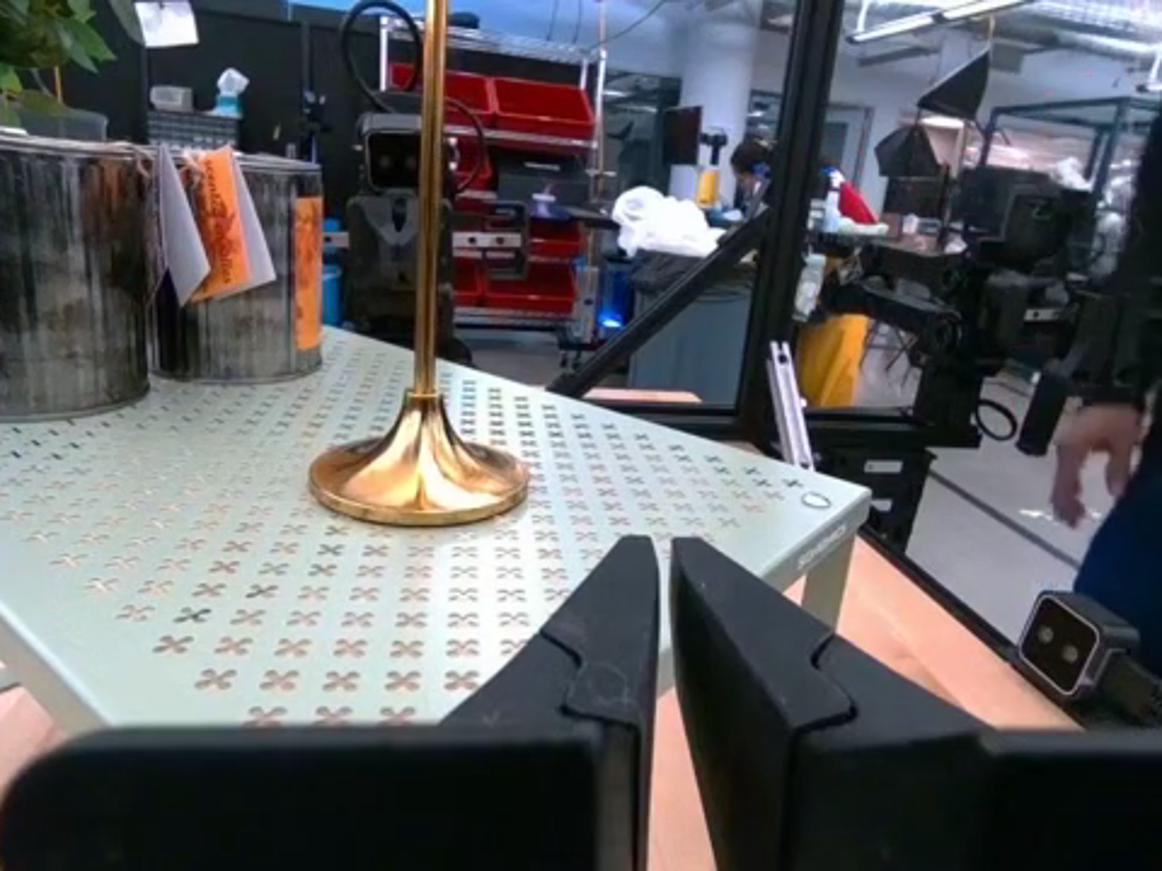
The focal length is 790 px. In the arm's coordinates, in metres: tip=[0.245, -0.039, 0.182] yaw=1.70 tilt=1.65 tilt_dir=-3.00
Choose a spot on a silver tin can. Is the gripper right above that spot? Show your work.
Silver tin can: pixel (10, 214)
Where the gripper would land: (629, 835)
Gap right in the picture ≈ -0.201 m
Gap up in the picture ≈ 0.157 m
Picture right, in the arm's axes = (cos(yaw), sin(yaw)) = (cos(1.70), sin(1.70)) = (-0.129, 0.992)
Picture up, in the arm's axes = (-sin(yaw), cos(yaw)) = (-0.992, -0.129)
Move = gap right * picture right + gap up * picture up = -0.201 * (-0.129, 0.992) + 0.157 * (-0.992, -0.129) = (-0.130, -0.220) m
Goal = tip + move = (0.245, -0.039) + (-0.130, -0.220) = (0.115, -0.259) m
Distance to move = sqrt((-0.130)^2 + (-0.220)^2) = 0.256 m
Lined up (within 0.02 m)? 0.256 >= 0.02, so no
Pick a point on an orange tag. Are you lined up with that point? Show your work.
Orange tag: pixel (311, 206)
Where the gripper would land: (629, 835)
Gap right in the picture ≈ -0.139 m
Gap up in the picture ≈ 0.252 m
Picture right, in the arm's axes = (cos(yaw), sin(yaw)) = (cos(1.70), sin(1.70)) = (-0.129, 0.992)
Picture up, in the arm's axes = (-sin(yaw), cos(yaw)) = (-0.992, -0.129)
Move = gap right * picture right + gap up * picture up = -0.139 * (-0.129, 0.992) + 0.252 * (-0.992, -0.129) = (-0.232, -0.170) m
Goal = tip + move = (0.245, -0.039) + (-0.232, -0.170) = (0.013, -0.209) m
Distance to move = sqrt((-0.232)^2 + (-0.170)^2) = 0.288 m
Lined up (within 0.02 m)? 0.288 >= 0.02, so no
